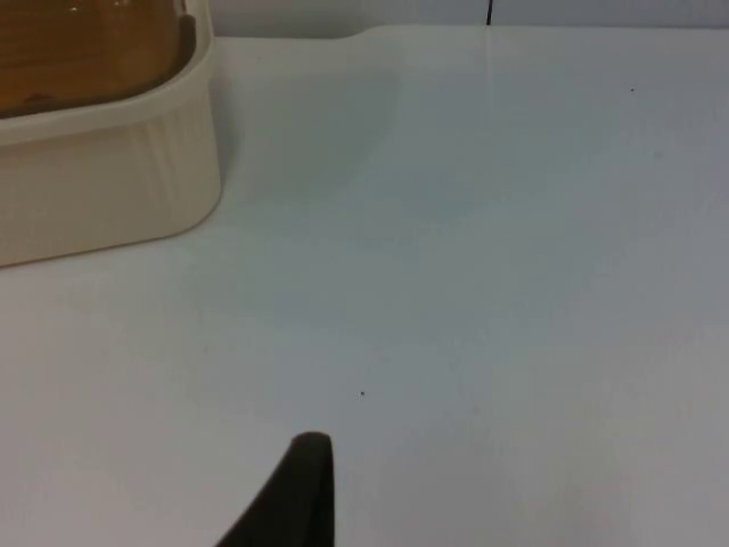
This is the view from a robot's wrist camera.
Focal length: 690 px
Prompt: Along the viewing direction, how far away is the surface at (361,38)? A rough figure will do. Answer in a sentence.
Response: The surface at (361,38) appears at a camera distance of 28 in.

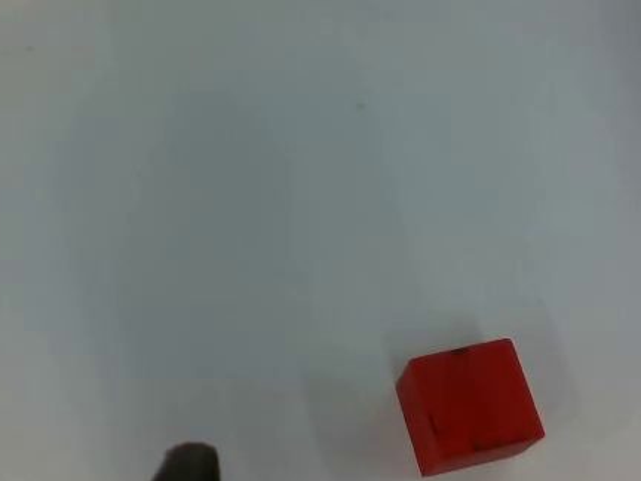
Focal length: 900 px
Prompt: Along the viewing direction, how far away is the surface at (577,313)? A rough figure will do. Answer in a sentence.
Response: The surface at (577,313) appears at a camera distance of 19 in.

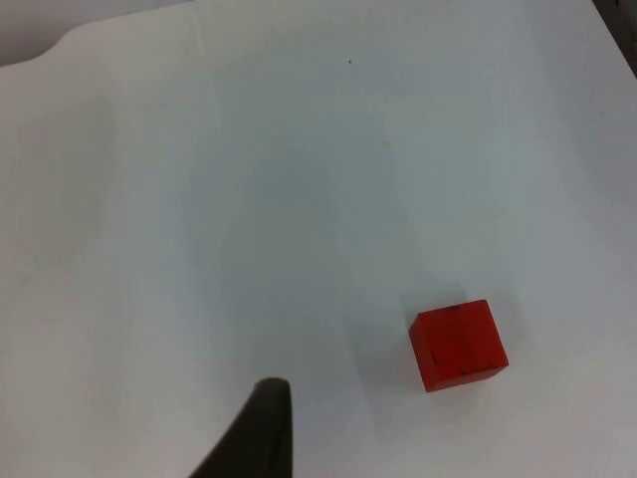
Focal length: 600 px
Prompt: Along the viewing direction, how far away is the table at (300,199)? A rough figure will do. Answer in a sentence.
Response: The table at (300,199) appears at a camera distance of 20 in.

